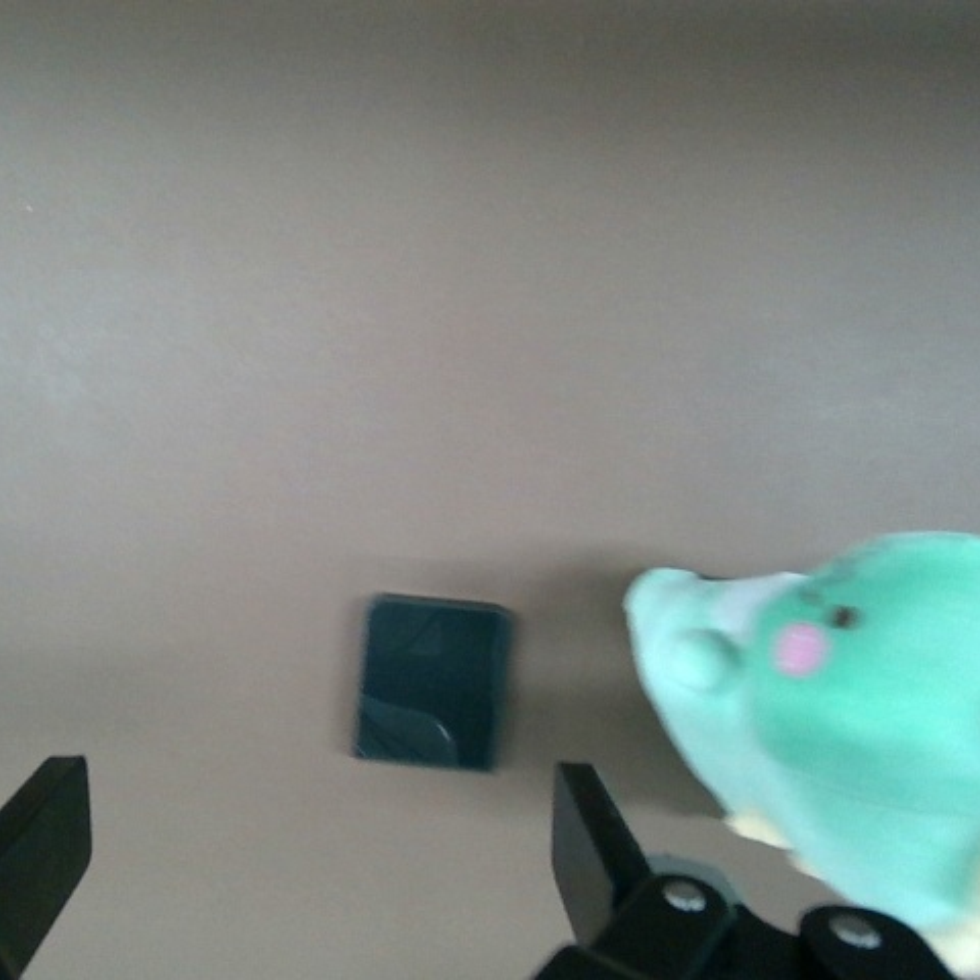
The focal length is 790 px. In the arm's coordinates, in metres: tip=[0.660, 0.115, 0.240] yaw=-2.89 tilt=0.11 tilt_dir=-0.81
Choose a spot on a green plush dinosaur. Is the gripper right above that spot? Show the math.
Green plush dinosaur: pixel (866, 695)
Spot straight below the gripper: (380, 600)
Error right in the image ≈ 0.152 m
Error up in the image ≈ -0.004 m
Image right, in the arm's axes = (cos(yaw), sin(yaw)) = (cos(-2.89), sin(-2.89)) = (-0.969, -0.249)
Image up, in the arm's axes = (-sin(yaw), cos(yaw)) = (0.249, -0.969)
Move = error right × image right + error up × image up = 0.152 × (-0.969, -0.249) + (-0.004) × (0.249, -0.969) = (-0.148, -0.034) m
Target = tip + move = (0.660, 0.115) + (-0.148, -0.034) = (0.512, 0.081) m
Length of the move = √((-0.148)² + (-0.034)²) = 0.152 m
Lined up (within 0.02 m)? 0.152 ≥ 0.02, so no
